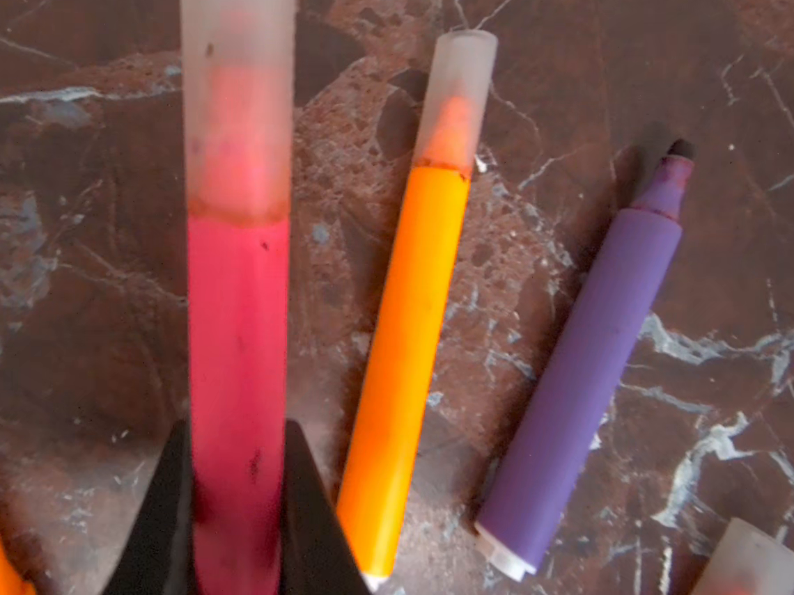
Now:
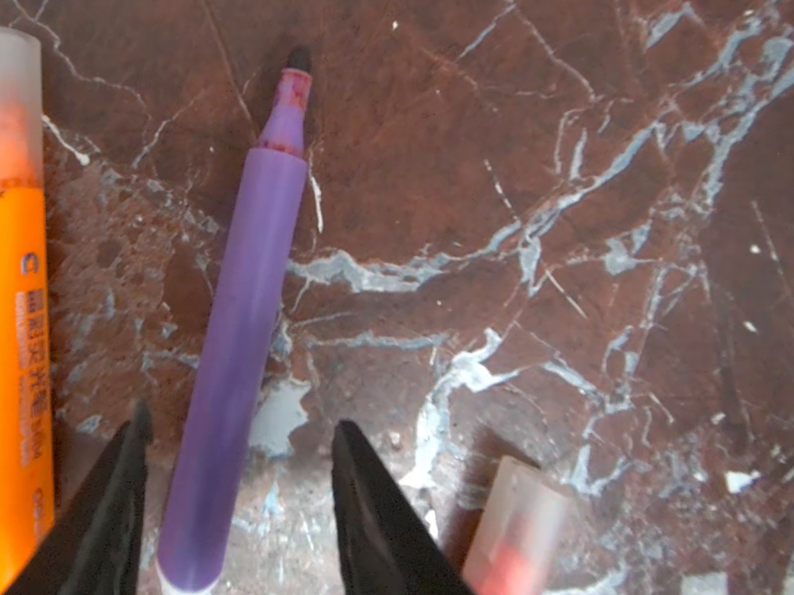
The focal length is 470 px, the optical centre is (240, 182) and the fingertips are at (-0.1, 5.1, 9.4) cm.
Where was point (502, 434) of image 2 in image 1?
[733, 500]
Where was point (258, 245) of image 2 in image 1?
[643, 292]
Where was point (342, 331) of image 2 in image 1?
[640, 380]
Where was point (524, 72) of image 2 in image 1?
out of view
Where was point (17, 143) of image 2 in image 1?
[470, 137]
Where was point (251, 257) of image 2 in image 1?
[637, 301]
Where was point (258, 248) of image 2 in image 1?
[642, 294]
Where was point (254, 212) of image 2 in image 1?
[646, 264]
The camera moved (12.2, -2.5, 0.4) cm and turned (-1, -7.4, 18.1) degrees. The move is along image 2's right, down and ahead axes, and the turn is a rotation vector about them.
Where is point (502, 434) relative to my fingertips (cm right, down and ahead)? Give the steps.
Match in image 1: (733, 500)
Lens distortion: small
Without the rotation = (733, 500) rotated by (1, 7.4, -18.1) degrees = (968, 337)
Parallax in x = 968 - 502 = 466 px
Pixels from centre = 968 - 240 = 728 px
Depth = (focal length * move right - pixels from centre * move ahead) / parallax = (470 * 12.2 - 728 * 0.4) / 466 = (5734 - 291.2) / 466 = 5442.8 / 466 = 11.7 cm
Right of the camera ≈ 6.5 cm
Down from the camera ≈ 5.9 cm
From the fingertips = (right, down, depth) - fingertips = (6.5, 5.9, 11.7) - (-0.1, 5.1, 9.4) = (6.6, 0.8, 2.3) cm
If I closed now, would that point be between the fingertips? no
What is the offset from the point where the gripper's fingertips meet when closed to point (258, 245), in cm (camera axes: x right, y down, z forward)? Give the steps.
Match in image 1: (643, 292)
Lens distortion: small
Without the rotation = (643, 292) rotated by (1, 7.4, -18.1) degrees = (777, 140)
Parallax in x = 777 - 258 = 519 px
Pixels from centre = 777 - 240 = 537 px
Depth = (focal length * move right - pixels from centre * move ahead) / parallax = (470 * 12.2 - 537 * 0.4) / 519 = (5734 - 214.8) / 519 = 5519.2 / 519 = 10.6 cm
Right of the camera = (x - centre x) * depth / focal length = (258 - 240) * 10.6 / 470 = 0.4 cm
Down from the camera = (y - centre y) * depth / focal length = (245 - 182) * 10.6 / 470 = 1.4 cm
From the fingertips = (right, down, depth) - fingertips = (0.4, 1.4, 10.6) - (-0.1, 5.1, 9.4) = (0.5, -3.7, 1.2) cm
If I closed now, would that point be between the fingertips? no
